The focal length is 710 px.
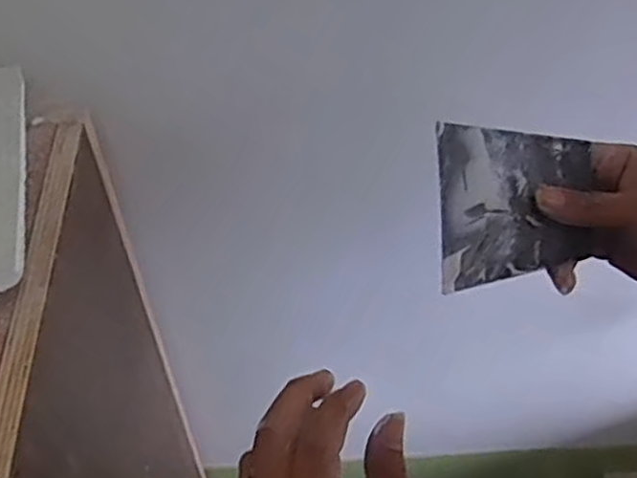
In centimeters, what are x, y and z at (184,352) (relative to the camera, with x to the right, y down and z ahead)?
(-19.4, 16.4, 102.3)

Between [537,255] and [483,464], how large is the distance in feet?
4.435

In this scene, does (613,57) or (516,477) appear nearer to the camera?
(613,57)

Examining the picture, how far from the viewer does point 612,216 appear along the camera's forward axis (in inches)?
16.83

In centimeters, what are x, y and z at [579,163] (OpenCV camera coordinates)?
(16.5, -4.8, 45.0)

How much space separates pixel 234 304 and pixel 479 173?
621 millimetres

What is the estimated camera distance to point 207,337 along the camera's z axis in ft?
3.356

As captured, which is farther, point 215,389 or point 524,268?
point 215,389

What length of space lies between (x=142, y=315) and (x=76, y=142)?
0.912 feet

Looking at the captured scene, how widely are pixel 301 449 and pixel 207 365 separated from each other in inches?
28.30

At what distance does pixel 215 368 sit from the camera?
1.052 m

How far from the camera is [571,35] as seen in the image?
2.202ft

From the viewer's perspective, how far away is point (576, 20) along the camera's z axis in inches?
25.71

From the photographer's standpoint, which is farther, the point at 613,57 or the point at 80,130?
the point at 613,57

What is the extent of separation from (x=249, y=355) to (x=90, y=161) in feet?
1.796

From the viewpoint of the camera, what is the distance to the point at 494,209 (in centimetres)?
45.8

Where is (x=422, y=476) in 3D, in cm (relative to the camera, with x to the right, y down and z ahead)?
(25.1, 57.6, 173.2)

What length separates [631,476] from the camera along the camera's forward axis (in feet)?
5.168

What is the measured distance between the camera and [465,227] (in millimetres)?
461

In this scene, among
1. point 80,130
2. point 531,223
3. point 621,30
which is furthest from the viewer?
point 621,30

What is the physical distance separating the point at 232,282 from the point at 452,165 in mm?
595

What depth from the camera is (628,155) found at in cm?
44.8

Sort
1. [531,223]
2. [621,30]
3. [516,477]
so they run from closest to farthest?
[531,223] < [621,30] < [516,477]
